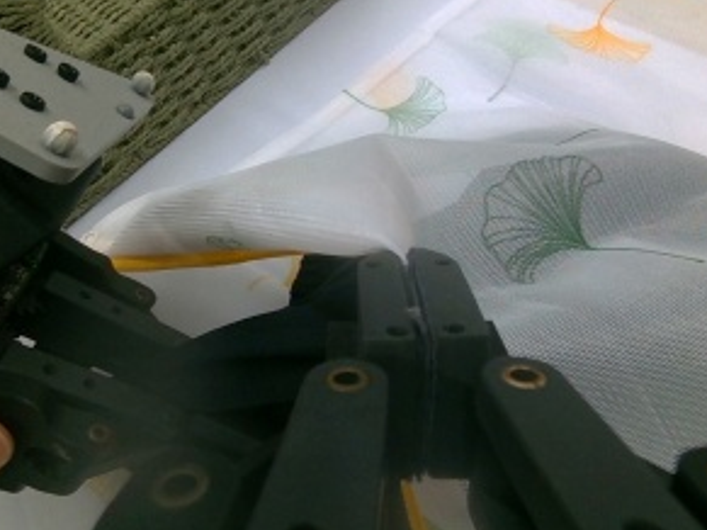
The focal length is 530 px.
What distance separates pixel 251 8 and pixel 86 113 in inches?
9.18

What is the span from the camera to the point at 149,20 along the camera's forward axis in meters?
0.28

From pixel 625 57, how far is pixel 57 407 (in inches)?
12.38

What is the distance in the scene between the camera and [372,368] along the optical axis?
74mm

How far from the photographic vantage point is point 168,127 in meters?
0.32

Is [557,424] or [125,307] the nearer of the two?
[557,424]

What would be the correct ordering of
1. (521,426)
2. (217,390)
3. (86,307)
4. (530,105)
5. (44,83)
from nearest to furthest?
(521,426)
(44,83)
(217,390)
(86,307)
(530,105)

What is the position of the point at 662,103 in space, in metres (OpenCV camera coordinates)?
(0.161, -0.084, 0.271)

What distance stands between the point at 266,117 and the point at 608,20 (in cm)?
21.0

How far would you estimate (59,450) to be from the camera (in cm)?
13.4

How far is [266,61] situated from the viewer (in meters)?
0.34

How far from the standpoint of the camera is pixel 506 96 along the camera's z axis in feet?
0.95

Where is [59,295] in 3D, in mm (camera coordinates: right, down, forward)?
(-86, 9, 154)

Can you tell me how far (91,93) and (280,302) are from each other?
145 mm

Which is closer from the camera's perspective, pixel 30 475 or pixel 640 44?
pixel 30 475

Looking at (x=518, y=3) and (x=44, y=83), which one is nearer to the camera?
(x=44, y=83)

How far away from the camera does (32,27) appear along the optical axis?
243 millimetres

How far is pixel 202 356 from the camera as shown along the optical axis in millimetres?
143

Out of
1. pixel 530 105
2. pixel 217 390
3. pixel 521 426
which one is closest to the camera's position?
pixel 521 426

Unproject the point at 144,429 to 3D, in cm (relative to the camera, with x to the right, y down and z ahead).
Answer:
(-4.9, 3.9, 12.5)

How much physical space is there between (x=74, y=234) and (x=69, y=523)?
0.15 m

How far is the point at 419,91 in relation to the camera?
0.30 meters
